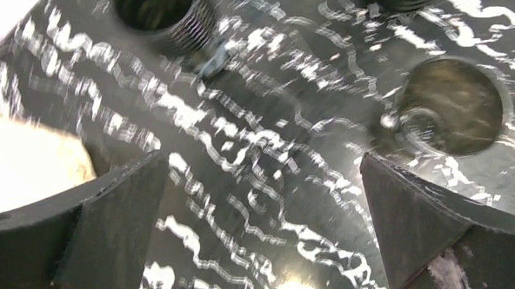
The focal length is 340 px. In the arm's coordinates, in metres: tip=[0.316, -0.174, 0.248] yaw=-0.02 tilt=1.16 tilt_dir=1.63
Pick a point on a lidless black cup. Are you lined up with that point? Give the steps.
Lidless black cup: pixel (160, 2)
Spot straight below the gripper: (301, 195)
Offset right in the image ≈ -0.140 m
Offset up in the image ≈ 0.195 m
Image right, in the arm's axes = (cos(yaw), sin(yaw)) = (cos(-0.02), sin(-0.02)) = (1.000, -0.020)
Image up, in the arm's axes = (-sin(yaw), cos(yaw)) = (0.020, 1.000)
Move = offset right × image right + offset up × image up = -0.140 × (1.000, -0.020) + 0.195 × (0.020, 1.000) = (-0.136, 0.198) m
Target = tip + move = (0.316, -0.174) + (-0.136, 0.198) = (0.180, 0.024) m
Distance to move = √((-0.136)² + 0.198²) = 0.240 m
Lined up (within 0.02 m)? 0.240 ≥ 0.02, so no
